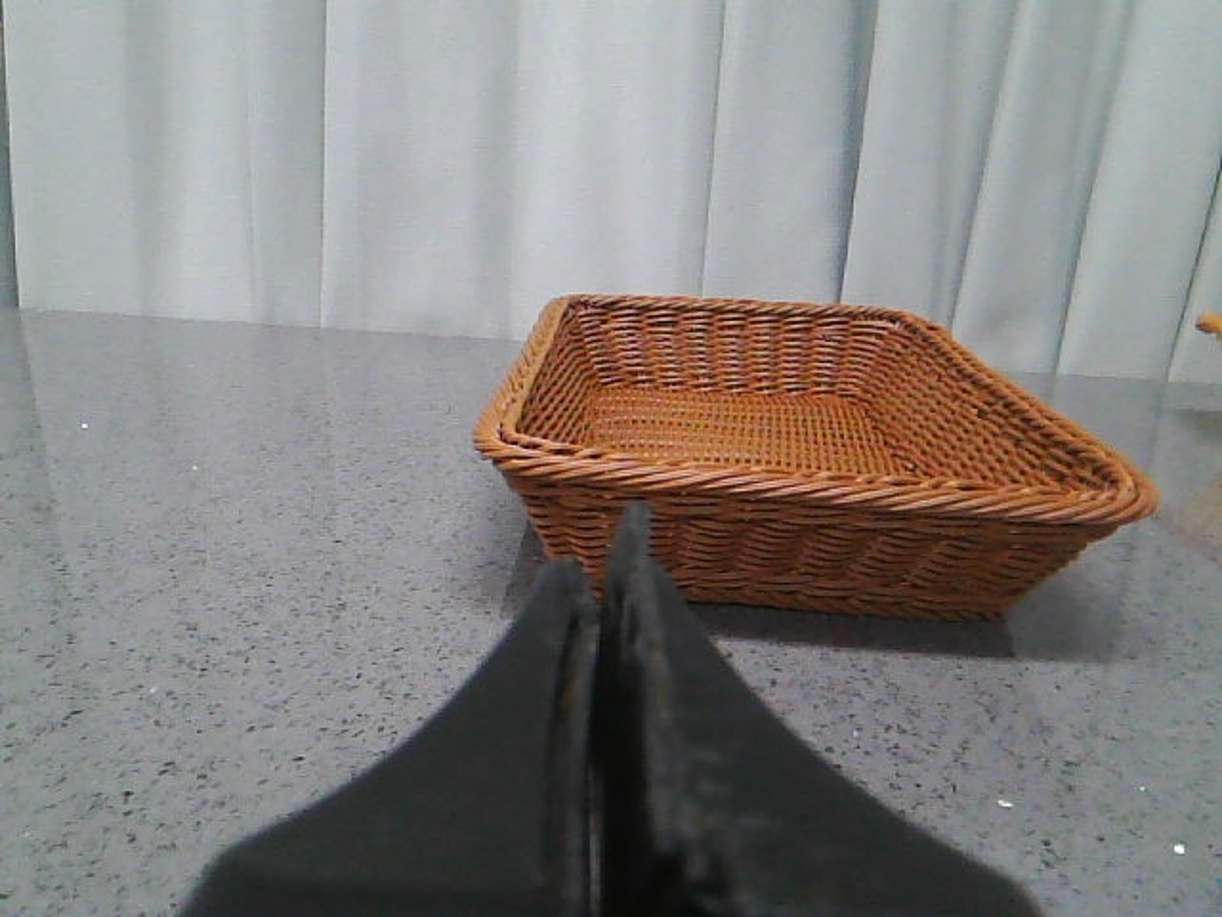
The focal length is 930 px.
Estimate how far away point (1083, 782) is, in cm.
27.6
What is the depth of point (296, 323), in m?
0.801
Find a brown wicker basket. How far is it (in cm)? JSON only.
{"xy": [802, 505], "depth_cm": 31.3}
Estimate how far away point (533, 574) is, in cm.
38.3
